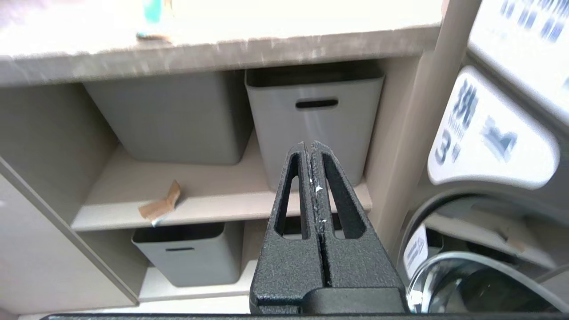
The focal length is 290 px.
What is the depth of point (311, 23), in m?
0.37
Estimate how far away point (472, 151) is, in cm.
30.2
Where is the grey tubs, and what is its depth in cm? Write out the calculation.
Location: (316, 122)
Edge pixels: (256, 130), (374, 121)
Size in the image = √((374 - 256)² + (130 - 121)²) = 118 px
Real size ≈ 23.4 cm
Distance = focal length · real size / size in the image = 290 · 23.4 / 118 = 57.5 cm
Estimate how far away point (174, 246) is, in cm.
76.4
